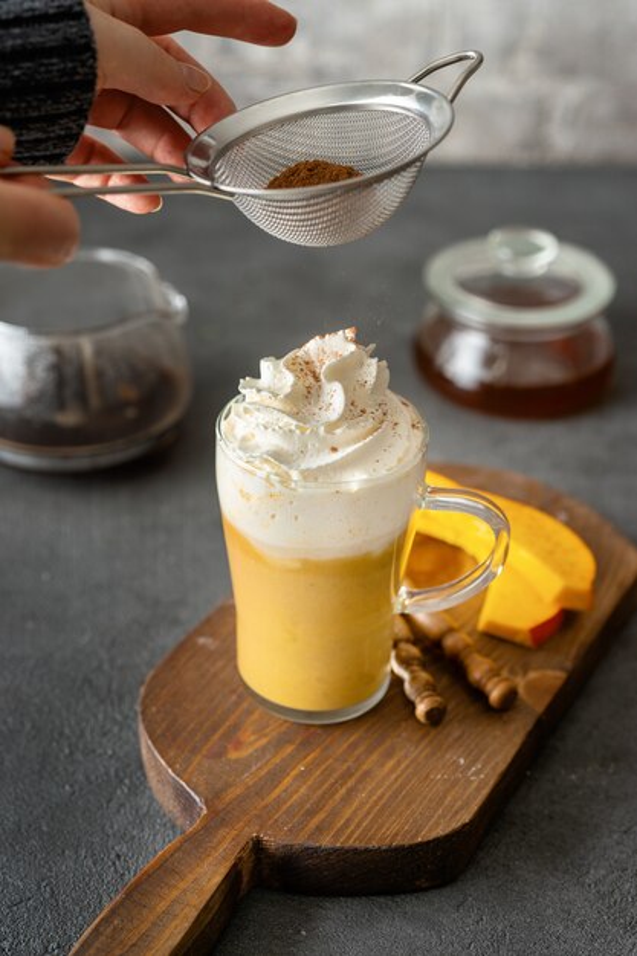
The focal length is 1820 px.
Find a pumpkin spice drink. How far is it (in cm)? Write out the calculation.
Pixel: (327, 527)
Opposite edges: (324, 720), (327, 335)
Size in the image = √((327 − 324)² + (720 − 335)²) = 385 px
Actual size ≈ 14.5 cm
Depth = focal length × actual size / size in the image = 1820 × 14.5 / 385 = 68.5 cm
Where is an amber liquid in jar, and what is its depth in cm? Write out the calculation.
Pixel: (518, 356)
Opposite edges: (416, 347), (613, 365)
Size in the image = √((613 − 416)² + (365 − 347)²) = 198 px
Actual size ≈ 10.4 cm
Depth = focal length × actual size / size in the image = 1820 × 10.4 / 198 = 95.6 cm
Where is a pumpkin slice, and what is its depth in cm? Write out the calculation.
Pixel: (526, 549)
Opposite edges: (419, 512), (593, 581)
Size in the image = √((593 − 419)² + (581 − 512)²) = 187 px
Actual size ≈ 8.0 cm
Depth = focal length × actual size / size in the image = 1820 × 8.0 / 187 = 77.9 cm
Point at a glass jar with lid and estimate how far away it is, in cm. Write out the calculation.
Pixel: (518, 324)
Opposite edges: (425, 286), (613, 359)
Size in the image = √((613 − 425)² + (359 − 286)²) = 202 px
Actual size ≈ 10.6 cm
Depth = focal length × actual size / size in the image = 1820 × 10.6 / 202 = 95.5 cm
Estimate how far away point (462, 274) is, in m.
0.97
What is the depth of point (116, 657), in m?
0.79
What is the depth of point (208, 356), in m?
1.01
